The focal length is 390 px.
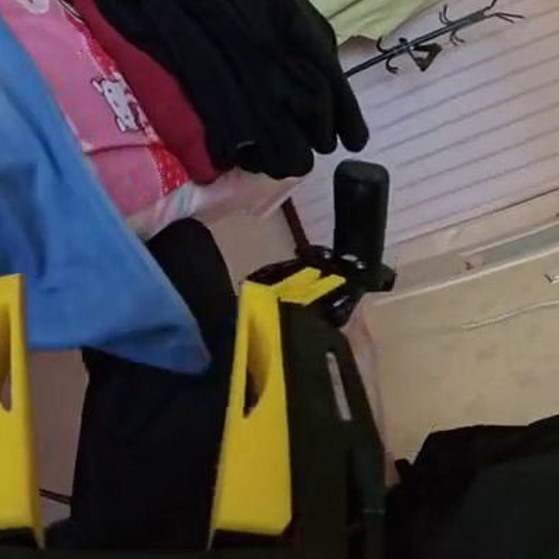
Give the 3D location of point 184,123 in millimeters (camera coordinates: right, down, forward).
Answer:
(-116, -209, 492)

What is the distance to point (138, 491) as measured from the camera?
337 mm

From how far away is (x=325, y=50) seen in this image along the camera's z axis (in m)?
0.483

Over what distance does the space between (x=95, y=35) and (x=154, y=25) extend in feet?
0.259

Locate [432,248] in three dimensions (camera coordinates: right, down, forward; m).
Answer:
(1.080, -0.208, 2.747)

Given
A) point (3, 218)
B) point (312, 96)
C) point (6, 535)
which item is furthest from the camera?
point (312, 96)

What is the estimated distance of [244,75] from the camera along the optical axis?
479mm

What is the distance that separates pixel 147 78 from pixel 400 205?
249.1 centimetres

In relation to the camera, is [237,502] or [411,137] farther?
[411,137]

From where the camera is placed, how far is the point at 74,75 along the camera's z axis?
0.361 meters

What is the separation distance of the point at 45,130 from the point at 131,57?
239 mm

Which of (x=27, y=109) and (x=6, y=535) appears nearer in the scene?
(x=6, y=535)

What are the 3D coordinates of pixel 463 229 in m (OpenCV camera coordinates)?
(1.271, -0.329, 2.637)

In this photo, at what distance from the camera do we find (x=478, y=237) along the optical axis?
2.559 meters

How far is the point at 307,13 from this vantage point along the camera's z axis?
0.468 m

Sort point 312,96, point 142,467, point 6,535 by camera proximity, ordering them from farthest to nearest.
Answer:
point 312,96, point 142,467, point 6,535

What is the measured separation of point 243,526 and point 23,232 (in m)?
0.283

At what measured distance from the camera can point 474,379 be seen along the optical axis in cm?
105.4

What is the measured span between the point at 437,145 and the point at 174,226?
94.05 inches

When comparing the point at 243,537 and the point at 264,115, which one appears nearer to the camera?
the point at 243,537

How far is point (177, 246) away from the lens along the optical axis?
516mm

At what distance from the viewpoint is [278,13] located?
455 mm

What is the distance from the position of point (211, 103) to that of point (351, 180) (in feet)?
0.869
